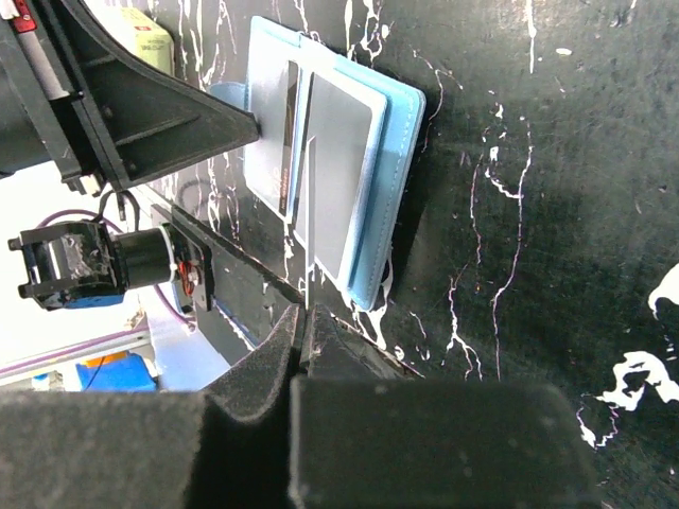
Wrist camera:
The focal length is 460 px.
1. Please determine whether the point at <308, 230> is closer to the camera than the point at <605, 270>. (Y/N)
N
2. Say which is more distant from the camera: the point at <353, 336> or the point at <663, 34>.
point at <353, 336>
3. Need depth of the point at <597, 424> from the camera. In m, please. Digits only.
0.144
